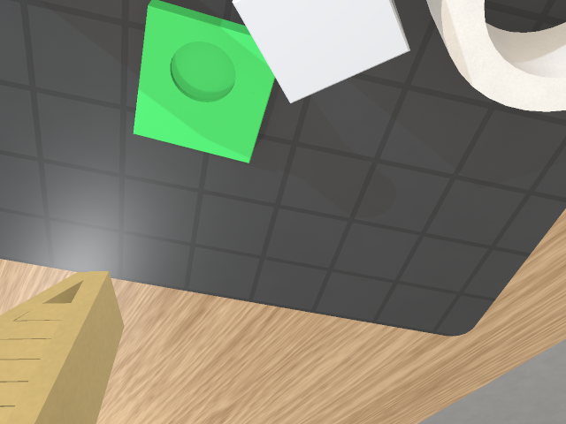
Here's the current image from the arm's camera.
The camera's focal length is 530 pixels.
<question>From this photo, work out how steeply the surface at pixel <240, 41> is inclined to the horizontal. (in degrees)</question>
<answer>0 deg</answer>
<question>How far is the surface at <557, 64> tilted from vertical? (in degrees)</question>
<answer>0 deg</answer>
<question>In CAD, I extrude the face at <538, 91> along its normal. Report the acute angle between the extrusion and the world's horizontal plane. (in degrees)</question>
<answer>90 deg</answer>
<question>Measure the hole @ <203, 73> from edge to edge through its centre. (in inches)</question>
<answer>1.3 inches</answer>
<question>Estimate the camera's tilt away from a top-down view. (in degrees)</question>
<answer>41 deg</answer>
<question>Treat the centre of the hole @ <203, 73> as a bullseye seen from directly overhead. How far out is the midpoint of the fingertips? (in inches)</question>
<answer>3.3 inches</answer>
